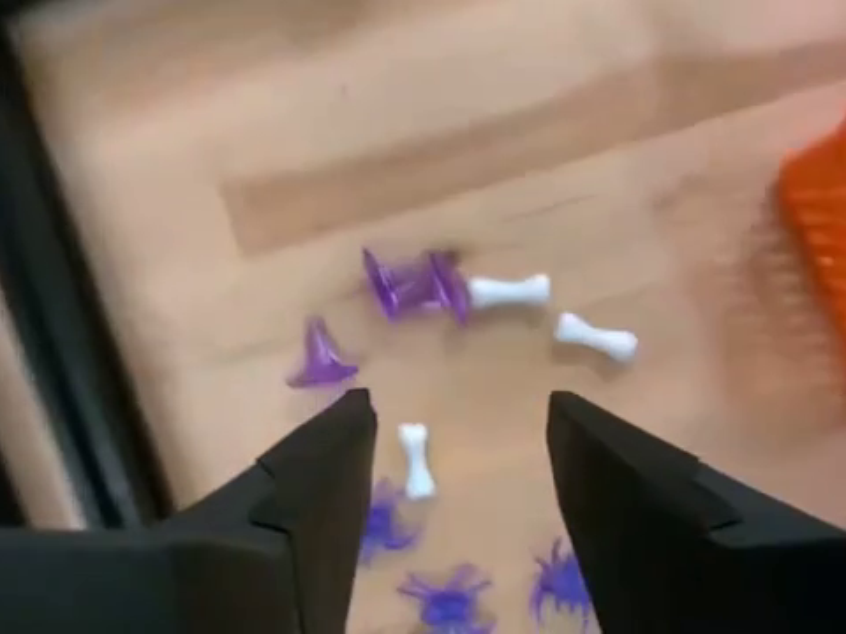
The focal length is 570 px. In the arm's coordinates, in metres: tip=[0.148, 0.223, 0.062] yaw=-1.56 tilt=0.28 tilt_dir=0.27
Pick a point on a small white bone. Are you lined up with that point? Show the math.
Small white bone: at (492, 291)
Going straight down, the gripper lands at: (465, 363)
Offset right in the image ≈ 0.008 m
Offset up in the image ≈ 0.023 m
Image right, in the arm's axes = (cos(yaw), sin(yaw)) = (cos(-1.56), sin(-1.56)) = (0.011, -1.000)
Image up, in the arm's axes = (-sin(yaw), cos(yaw)) = (1.000, 0.011)
Move = offset right · image right + offset up · image up = 0.008 · (0.011, -1.000) + 0.023 · (1.000, 0.011) = (0.023, -0.008) m
Target = tip + move = (0.148, 0.223) + (0.023, -0.008) = (0.171, 0.215) m
Distance to move = √(0.023² + (-0.008)²) = 0.024 m
Lined up (within 0.02 m)? 0.024 ≥ 0.02, so no
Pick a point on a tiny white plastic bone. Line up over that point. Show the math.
Tiny white plastic bone: at (409, 432)
Going straight down, the gripper lands at: (465, 363)
Offset right in the image ≈ -0.018 m
Offset up in the image ≈ -0.023 m
Image right, in the arm's axes = (cos(yaw), sin(yaw)) = (cos(-1.56), sin(-1.56)) = (0.011, -1.000)
Image up, in the arm's axes = (-sin(yaw), cos(yaw)) = (1.000, 0.011)
Move = offset right · image right + offset up · image up = -0.018 · (0.011, -1.000) + (-0.023) · (1.000, 0.011) = (-0.023, 0.018) m
Target = tip + move = (0.148, 0.223) + (-0.023, 0.018) = (0.125, 0.241) m
Distance to move = √((-0.023)² + 0.018²) = 0.029 m
Lined up before the move (within 0.02 m)? 0.029 ≥ 0.02, so no
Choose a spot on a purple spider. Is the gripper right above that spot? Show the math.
Purple spider: at (450, 601)
Going straight down, the gripper lands at: (465, 363)
Offset right in the image ≈ -0.005 m
Offset up in the image ≈ -0.082 m
Image right, in the arm's axes = (cos(yaw), sin(yaw)) = (cos(-1.56), sin(-1.56)) = (0.011, -1.000)
Image up, in the arm's axes = (-sin(yaw), cos(yaw)) = (1.000, 0.011)
Move = offset right · image right + offset up · image up = -0.005 · (0.011, -1.000) + (-0.082) · (1.000, 0.011) = (-0.082, 0.004) m
Target = tip + move = (0.148, 0.223) + (-0.082, 0.004) = (0.066, 0.227) m
Distance to move = √((-0.082)² + 0.004²) = 0.082 m
Lined up (within 0.02 m)? 0.082 ≥ 0.02, so no
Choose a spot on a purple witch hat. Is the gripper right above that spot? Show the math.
Purple witch hat: at (325, 370)
Going straight down, the gripper lands at: (465, 363)
Offset right in the image ≈ -0.045 m
Offset up in the image ≈ -0.003 m
Image right, in the arm's axes = (cos(yaw), sin(yaw)) = (cos(-1.56), sin(-1.56)) = (0.011, -1.000)
Image up, in the arm's axes = (-sin(yaw), cos(yaw)) = (1.000, 0.011)
Move = offset right · image right + offset up · image up = -0.045 · (0.011, -1.000) + (-0.003) · (1.000, 0.011) = (-0.003, 0.045) m
Target = tip + move = (0.148, 0.223) + (-0.003, 0.045) = (0.145, 0.268) m
Distance to move = √((-0.003)² + 0.045²) = 0.045 m
Lined up (within 0.02 m)? 0.045 ≥ 0.02, so no
